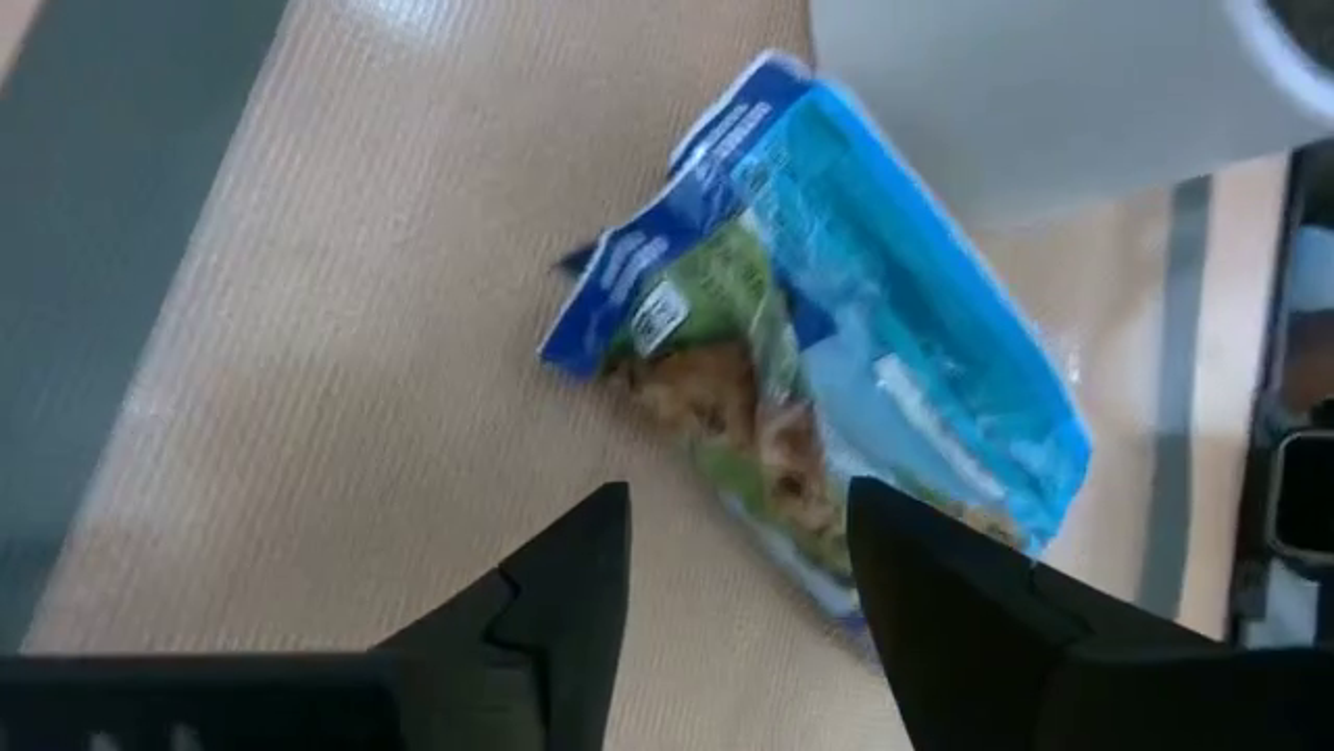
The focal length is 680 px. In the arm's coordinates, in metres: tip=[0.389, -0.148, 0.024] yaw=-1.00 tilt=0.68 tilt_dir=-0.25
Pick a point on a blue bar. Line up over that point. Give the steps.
Blue bar: pixel (834, 397)
Where the gripper would land: (654, 492)
Error right in the picture: about 0.028 m
Error up in the picture: about 0.019 m
Picture right, in the arm's axes = (cos(yaw), sin(yaw)) = (cos(-1.00), sin(-1.00)) = (0.540, -0.841)
Picture up, in the arm's axes = (-sin(yaw), cos(yaw)) = (0.841, 0.540)
Move = error right * picture right + error up * picture up = 0.028 * (0.540, -0.841) + 0.019 * (0.841, 0.540) = (0.031, -0.013) m
New position = tip + move = (0.389, -0.148) + (0.031, -0.013) = (0.420, -0.161) m
Length of the move = sqrt(0.031^2 + (-0.013)^2) = 0.034 m
Lined up before the move (within 0.02 m)? 0.034 >= 0.02, so no
